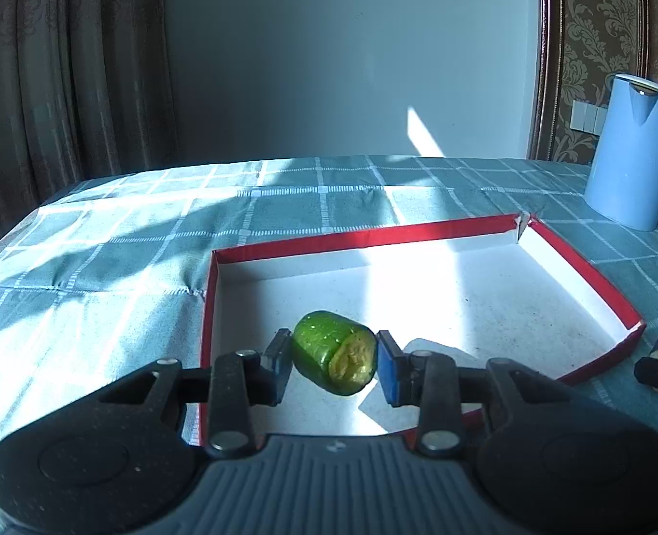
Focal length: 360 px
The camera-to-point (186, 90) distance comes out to 43.0 in.
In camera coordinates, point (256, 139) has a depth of 45.6 in.
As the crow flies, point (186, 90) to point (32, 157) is 25.3 in.
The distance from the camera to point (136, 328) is 10.1 in.
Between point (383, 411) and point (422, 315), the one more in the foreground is point (383, 411).
